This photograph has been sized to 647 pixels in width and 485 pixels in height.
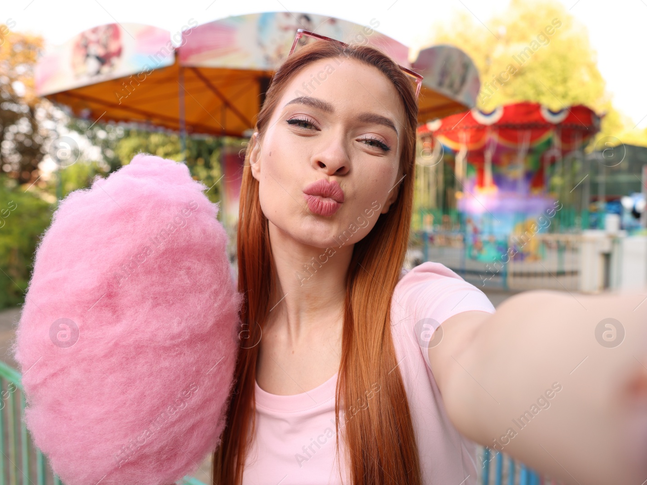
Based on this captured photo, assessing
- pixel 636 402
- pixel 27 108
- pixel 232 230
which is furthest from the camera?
pixel 27 108

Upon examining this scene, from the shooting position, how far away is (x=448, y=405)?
1.95 feet

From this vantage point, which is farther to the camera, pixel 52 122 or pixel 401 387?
pixel 52 122

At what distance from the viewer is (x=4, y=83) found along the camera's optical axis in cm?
1039

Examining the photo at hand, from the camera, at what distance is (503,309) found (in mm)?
504

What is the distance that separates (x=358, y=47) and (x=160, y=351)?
0.85 m

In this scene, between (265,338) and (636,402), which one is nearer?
(636,402)

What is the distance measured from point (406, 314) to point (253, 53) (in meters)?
3.43

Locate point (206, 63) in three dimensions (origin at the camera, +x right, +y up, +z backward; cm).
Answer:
(-105, 161, -380)

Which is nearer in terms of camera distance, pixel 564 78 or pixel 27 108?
pixel 27 108

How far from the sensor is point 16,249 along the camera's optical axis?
291 inches

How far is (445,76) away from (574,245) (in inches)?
200

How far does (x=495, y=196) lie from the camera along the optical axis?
38.2 feet

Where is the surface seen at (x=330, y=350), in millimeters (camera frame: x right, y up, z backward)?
(20, -279, -1075)

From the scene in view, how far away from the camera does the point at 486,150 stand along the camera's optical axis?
11401 mm

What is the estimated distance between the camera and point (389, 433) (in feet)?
2.94

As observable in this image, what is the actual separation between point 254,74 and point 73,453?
5164 mm

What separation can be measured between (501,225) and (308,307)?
11569mm

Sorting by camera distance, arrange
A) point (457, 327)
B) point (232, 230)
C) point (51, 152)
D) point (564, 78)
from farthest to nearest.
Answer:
point (564, 78)
point (51, 152)
point (232, 230)
point (457, 327)

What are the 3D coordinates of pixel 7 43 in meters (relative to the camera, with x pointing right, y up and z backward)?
(-7.40, 4.67, -10.05)

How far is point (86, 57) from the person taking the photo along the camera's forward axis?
4239 millimetres

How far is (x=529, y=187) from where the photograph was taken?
11536mm

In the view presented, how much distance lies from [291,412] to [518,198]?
11.9m
